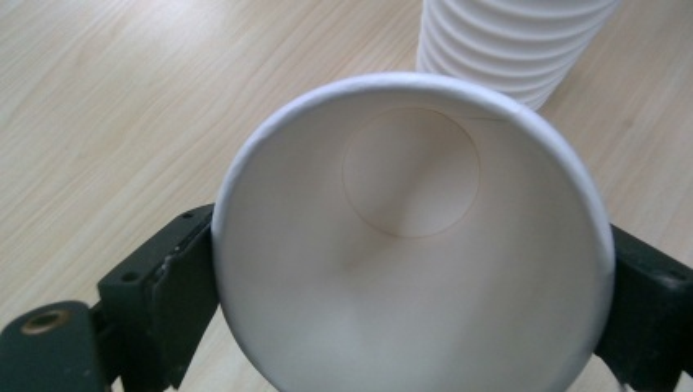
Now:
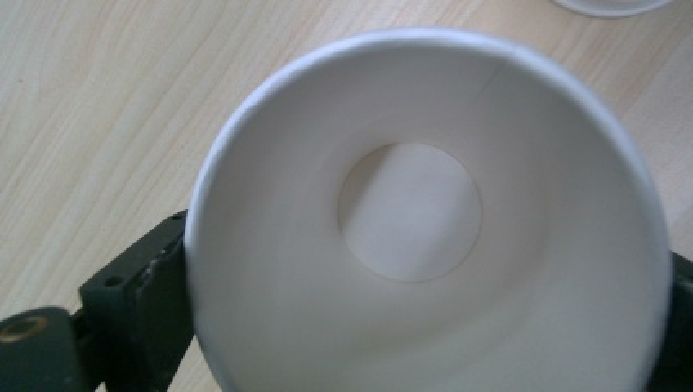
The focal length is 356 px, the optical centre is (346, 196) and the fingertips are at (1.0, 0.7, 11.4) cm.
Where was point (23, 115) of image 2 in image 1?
[59, 171]
